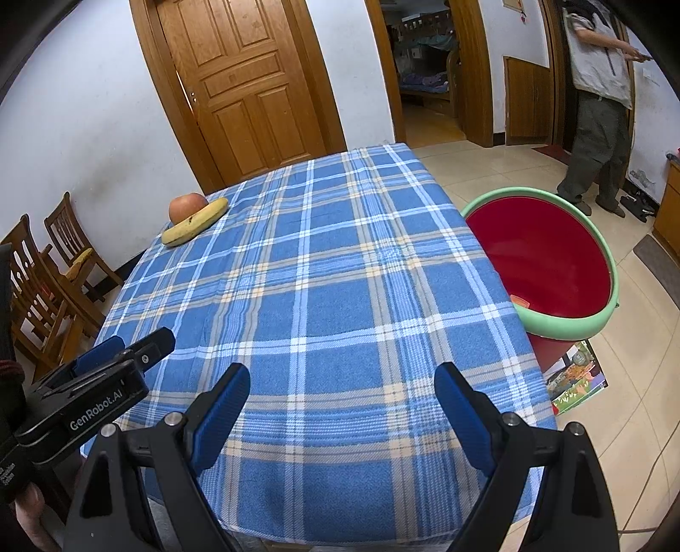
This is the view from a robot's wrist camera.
- Find the depth of the round green-rimmed red plastic tub at (548, 255). Answer in centimeters. A rough figure will do. Say it as you would aloud.
- Thirty-three centimetres.
- how far is the point at (508, 256) from the round green-rimmed red plastic tub at (548, 255) in real life
Answer in centimeters. A rough figure will do. Say it as you would aloud.
- Eight centimetres.
- What's the camera-distance offset of the point at (382, 140) beyond the point at (280, 234) (centimeters)? A rough figure will do. Say it as you would aloud.
- One hundred twenty-three centimetres.
- Tell me the distance from the viewpoint to the point at (277, 103). Answer in centimeters. A rough figure will do. Say it as you would aloud.
- One hundred thirty-six centimetres.
- depth of the point at (386, 216)
Answer in centimeters. A rough figure will do. Say it as you would aloud.
- Twenty-nine centimetres.
